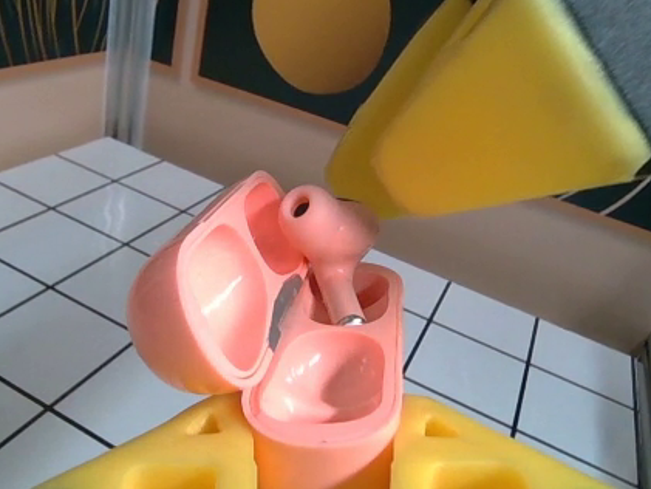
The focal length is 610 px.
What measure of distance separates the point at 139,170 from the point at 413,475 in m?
0.744

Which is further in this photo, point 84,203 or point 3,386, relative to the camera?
point 84,203

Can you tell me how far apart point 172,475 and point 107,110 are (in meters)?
0.851

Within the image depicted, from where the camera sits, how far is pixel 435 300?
656mm

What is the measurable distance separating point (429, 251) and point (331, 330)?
26.86 inches

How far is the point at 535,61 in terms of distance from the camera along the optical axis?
0.283ft

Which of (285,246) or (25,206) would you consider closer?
(285,246)

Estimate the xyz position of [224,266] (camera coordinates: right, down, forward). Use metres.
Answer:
(-0.015, 0.003, 0.092)

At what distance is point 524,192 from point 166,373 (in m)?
0.059

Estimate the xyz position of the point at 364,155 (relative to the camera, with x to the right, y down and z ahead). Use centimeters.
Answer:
(0.9, -2.0, 13.7)

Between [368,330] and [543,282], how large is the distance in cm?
67.9

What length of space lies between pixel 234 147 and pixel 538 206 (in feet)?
1.296

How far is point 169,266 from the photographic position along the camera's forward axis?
0.076 meters

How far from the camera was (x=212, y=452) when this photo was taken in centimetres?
7.3

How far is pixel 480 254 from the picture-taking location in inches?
29.39

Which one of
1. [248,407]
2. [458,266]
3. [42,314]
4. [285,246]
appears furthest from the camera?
[458,266]

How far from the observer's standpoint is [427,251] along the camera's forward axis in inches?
30.28

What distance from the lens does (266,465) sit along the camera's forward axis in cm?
7.8

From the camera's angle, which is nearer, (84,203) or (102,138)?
(84,203)

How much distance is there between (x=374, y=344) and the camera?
9.5cm

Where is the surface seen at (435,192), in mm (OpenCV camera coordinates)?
(18, -9, 100)

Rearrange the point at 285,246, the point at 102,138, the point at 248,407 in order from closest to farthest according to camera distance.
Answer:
1. the point at 248,407
2. the point at 285,246
3. the point at 102,138

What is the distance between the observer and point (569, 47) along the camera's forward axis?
0.276 feet
